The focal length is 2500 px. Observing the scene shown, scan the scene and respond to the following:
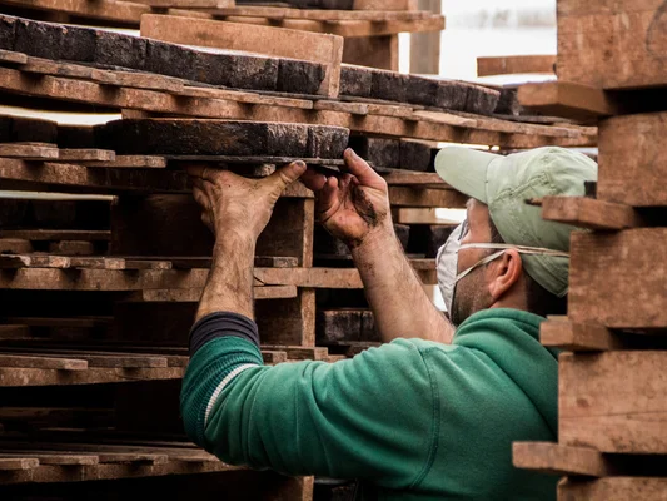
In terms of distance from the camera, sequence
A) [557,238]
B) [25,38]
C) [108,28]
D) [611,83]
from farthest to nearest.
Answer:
[108,28] → [25,38] → [557,238] → [611,83]

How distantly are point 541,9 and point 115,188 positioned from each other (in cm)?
998

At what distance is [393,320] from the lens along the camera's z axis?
27.8ft

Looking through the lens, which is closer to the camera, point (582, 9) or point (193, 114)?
point (582, 9)

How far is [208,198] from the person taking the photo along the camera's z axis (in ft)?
25.2

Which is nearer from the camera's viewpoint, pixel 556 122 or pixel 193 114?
pixel 193 114

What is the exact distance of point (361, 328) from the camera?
1048 cm

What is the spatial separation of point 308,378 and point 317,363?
7.1 inches

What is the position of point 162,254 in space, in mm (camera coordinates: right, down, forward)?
(-669, 17, 9739)

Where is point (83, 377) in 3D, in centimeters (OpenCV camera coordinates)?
(-81, 41, 810)

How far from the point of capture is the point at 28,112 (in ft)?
41.6

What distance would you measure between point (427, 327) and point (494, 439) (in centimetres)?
231

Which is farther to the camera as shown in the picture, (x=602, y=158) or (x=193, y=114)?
(x=193, y=114)

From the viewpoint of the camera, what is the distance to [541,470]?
539 centimetres

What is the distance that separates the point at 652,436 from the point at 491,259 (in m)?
1.74

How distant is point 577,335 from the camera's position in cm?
527

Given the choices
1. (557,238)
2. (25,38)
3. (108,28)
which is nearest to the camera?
(557,238)

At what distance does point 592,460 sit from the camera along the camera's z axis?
5331 mm

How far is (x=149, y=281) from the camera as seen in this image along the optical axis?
8413 mm

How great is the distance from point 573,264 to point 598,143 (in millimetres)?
296

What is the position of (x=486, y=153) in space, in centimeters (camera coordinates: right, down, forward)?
(45, -29, 742)

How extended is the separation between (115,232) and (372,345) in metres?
1.18

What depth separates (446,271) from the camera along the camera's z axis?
8.32 m
